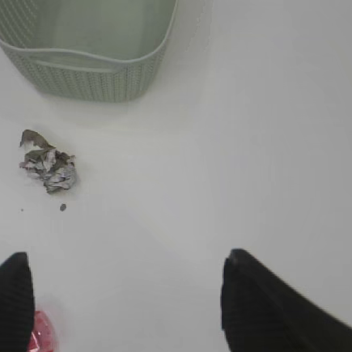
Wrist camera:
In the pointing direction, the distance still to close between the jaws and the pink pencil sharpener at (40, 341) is 140 mm.
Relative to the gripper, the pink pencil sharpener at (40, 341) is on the left.
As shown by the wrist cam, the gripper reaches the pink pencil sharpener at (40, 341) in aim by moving down.
